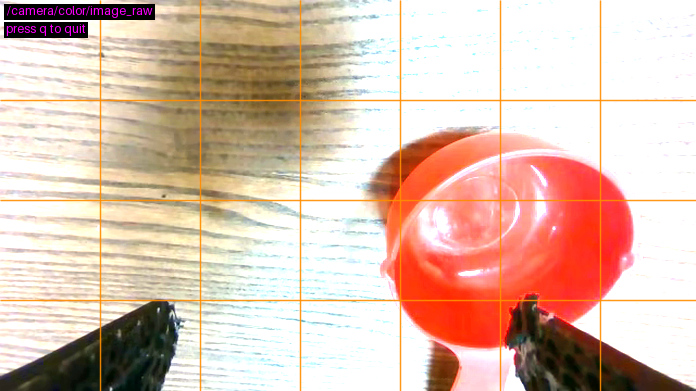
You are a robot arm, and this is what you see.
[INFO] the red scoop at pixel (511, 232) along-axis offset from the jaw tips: 2.9cm
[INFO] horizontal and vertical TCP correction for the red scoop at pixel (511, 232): right by 5.5cm and up by 1.0cm
